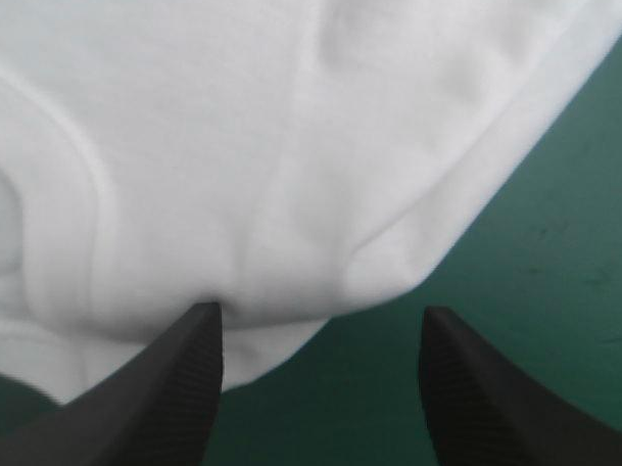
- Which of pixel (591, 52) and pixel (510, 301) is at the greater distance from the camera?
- Pixel (510, 301), it's more distant.
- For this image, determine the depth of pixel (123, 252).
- About 143 mm from the camera.
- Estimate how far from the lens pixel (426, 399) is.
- It's 117 mm away.
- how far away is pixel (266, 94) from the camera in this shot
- 132 mm from the camera.
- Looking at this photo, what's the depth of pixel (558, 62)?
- About 128 mm.
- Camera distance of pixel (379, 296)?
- Roughly 148 mm from the viewpoint.
